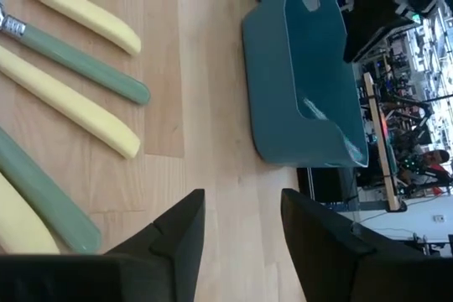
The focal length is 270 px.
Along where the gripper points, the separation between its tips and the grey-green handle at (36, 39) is 81 mm.
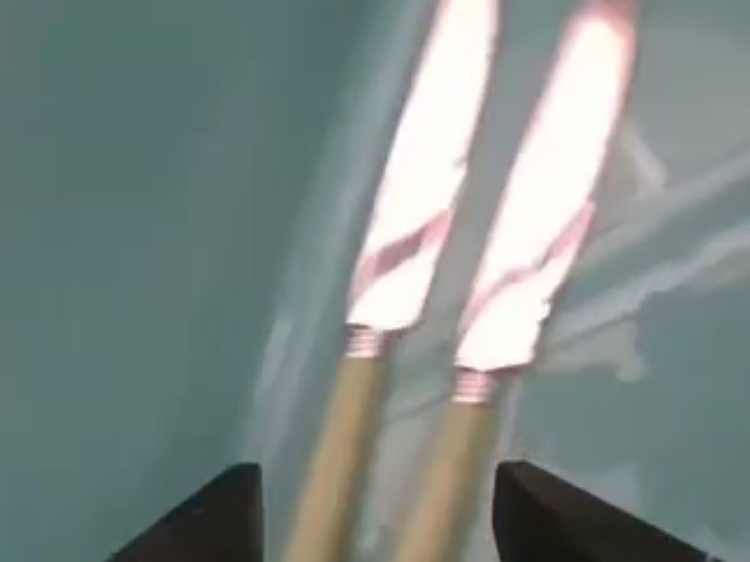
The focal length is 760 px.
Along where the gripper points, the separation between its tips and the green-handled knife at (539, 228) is 108 mm.
